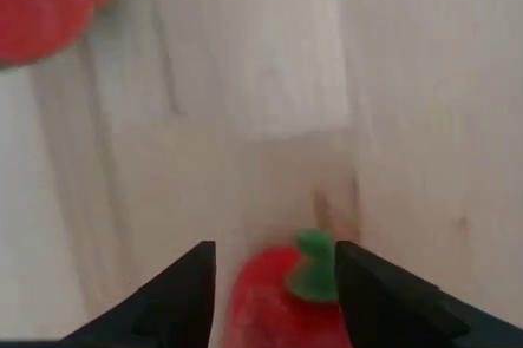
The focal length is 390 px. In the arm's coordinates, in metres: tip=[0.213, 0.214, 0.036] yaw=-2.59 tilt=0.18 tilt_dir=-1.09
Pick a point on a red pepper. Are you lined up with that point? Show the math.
Red pepper: pixel (287, 319)
Going straight down, the gripper lands at: (268, 221)
Offset right in the picture ≈ 0.004 m
Offset up in the picture ≈ -0.021 m
Picture right, in the arm's axes = (cos(yaw), sin(yaw)) = (cos(-2.59), sin(-2.59)) = (-0.852, -0.524)
Picture up, in the arm's axes = (-sin(yaw), cos(yaw)) = (0.524, -0.852)
Move = offset right × picture right + offset up × picture up = 0.004 × (-0.852, -0.524) + (-0.021) × (0.524, -0.852) = (-0.014, 0.016) m
Target = tip + move = (0.213, 0.214) + (-0.014, 0.016) = (0.199, 0.230) m
Distance to move = √((-0.014)² + 0.016²) = 0.021 m
Lined up (within 0.02 m)? 0.021 ≥ 0.02, so no
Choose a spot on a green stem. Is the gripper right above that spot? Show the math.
Green stem: pixel (313, 271)
Going straight down, the gripper lands at: (268, 221)
Offset right in the picture ≈ 0.013 m
Offset up in the picture ≈ -0.010 m
Picture right, in the arm's axes = (cos(yaw), sin(yaw)) = (cos(-2.59), sin(-2.59)) = (-0.852, -0.524)
Picture up, in the arm's axes = (-sin(yaw), cos(yaw)) = (0.524, -0.852)
Move = offset right × picture right + offset up × picture up = 0.013 × (-0.852, -0.524) + (-0.010) × (0.524, -0.852) = (-0.016, 0.002) m
Target = tip + move = (0.213, 0.214) + (-0.016, 0.002) = (0.197, 0.216) m
Distance to move = √((-0.016)² + 0.002²) = 0.016 m
Lined up (within 0.02 m)? 0.016 < 0.02, so yes
